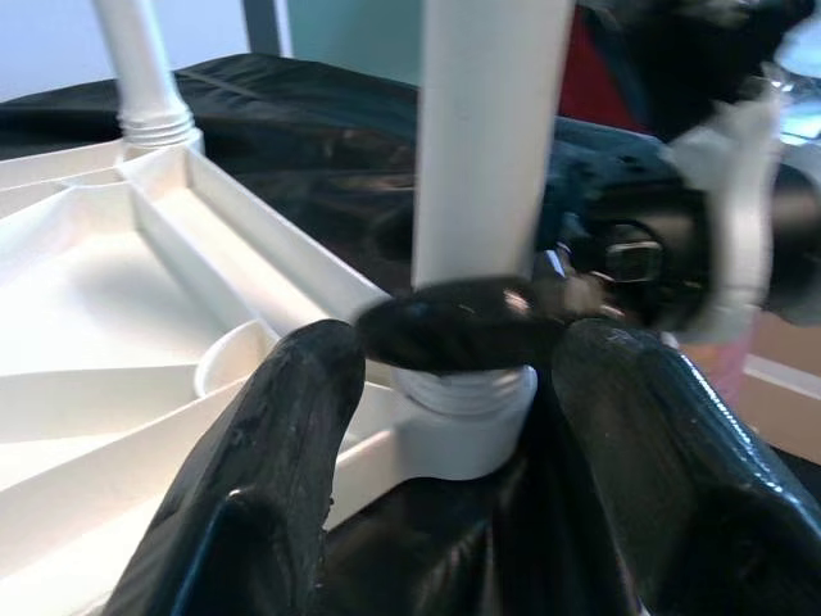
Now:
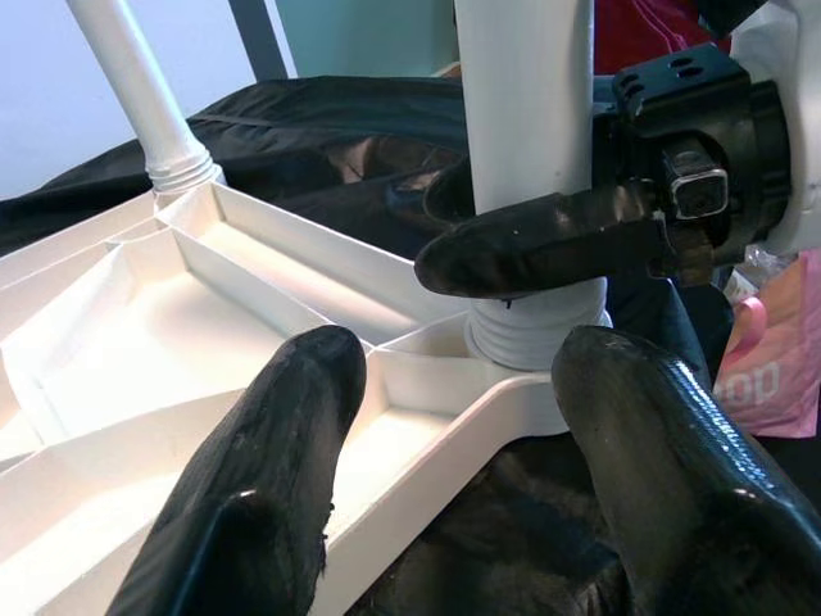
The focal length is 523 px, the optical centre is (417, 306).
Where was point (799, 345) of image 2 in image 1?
hidden
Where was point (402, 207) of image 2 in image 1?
[366, 202]
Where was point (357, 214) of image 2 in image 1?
[322, 201]
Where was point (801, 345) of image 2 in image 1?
hidden
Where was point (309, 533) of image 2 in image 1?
on the gripper
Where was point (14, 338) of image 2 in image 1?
out of view
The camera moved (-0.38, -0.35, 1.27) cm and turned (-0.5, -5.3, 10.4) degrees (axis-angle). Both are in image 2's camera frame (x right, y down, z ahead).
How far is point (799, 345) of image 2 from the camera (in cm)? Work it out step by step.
In image 1: hidden, so can't triangulate
Depth by eye ≈ 67.9 cm
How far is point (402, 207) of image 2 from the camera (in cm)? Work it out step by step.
In image 1: (366, 202)
Lens distortion: small
Without the rotation = (366, 202) rotated by (0.5, 5.3, -10.4) degrees = (396, 204)
Parallax in x = 396 - 402 = -6 px, too small to triangulate
Depth by eye ≈ 30.2 cm
